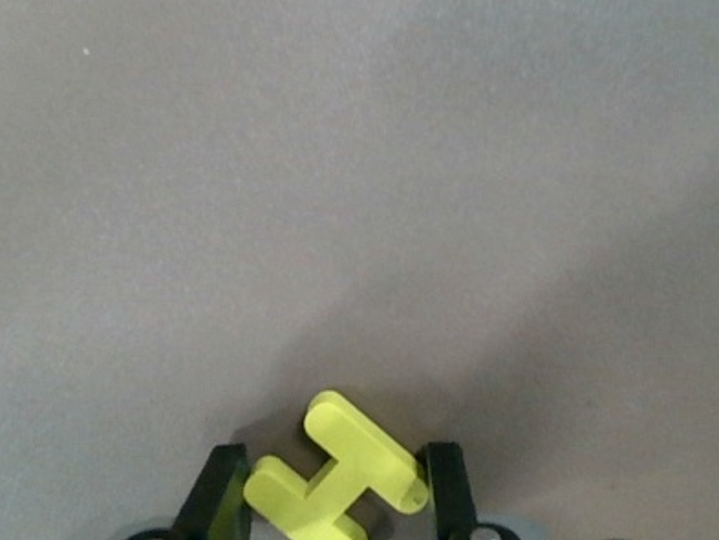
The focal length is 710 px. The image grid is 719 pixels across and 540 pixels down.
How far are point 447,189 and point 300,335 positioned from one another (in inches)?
1.81

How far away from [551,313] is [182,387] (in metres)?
0.08

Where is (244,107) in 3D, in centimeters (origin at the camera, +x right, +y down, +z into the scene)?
(-2.5, -3.5, 15.3)

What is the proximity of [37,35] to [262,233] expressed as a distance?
66 mm

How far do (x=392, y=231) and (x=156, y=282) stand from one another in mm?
54

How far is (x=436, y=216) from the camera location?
153 millimetres

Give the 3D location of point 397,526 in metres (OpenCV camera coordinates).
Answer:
(0.009, 0.058, 0.164)

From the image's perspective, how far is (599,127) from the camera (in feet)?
0.48

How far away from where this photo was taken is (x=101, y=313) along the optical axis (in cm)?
16.3

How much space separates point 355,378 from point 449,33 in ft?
0.26

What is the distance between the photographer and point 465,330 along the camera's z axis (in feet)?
0.52

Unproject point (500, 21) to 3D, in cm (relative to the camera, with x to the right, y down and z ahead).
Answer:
(3.0, -5.3, 14.6)

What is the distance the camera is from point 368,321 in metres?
0.16

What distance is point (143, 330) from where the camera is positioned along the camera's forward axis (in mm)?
162

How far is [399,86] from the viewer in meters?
0.15

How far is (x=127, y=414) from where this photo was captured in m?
0.17

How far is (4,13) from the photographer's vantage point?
0.15 meters

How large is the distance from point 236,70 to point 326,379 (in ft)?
0.23
